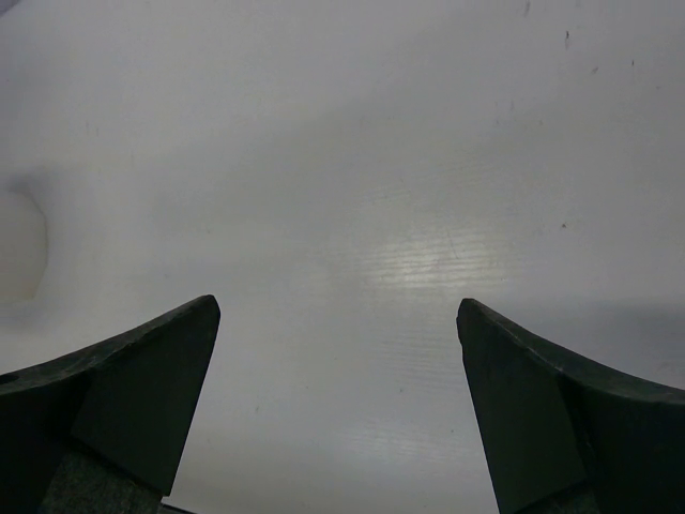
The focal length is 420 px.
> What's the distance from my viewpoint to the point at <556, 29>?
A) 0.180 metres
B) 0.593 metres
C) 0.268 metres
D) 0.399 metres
C
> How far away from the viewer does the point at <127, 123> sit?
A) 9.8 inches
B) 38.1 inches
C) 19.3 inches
C
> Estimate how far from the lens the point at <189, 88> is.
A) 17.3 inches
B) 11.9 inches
A
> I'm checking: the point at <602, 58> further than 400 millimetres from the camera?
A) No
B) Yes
A
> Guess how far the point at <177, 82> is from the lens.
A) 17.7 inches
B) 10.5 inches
A
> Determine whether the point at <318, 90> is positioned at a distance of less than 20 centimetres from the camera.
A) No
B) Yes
A
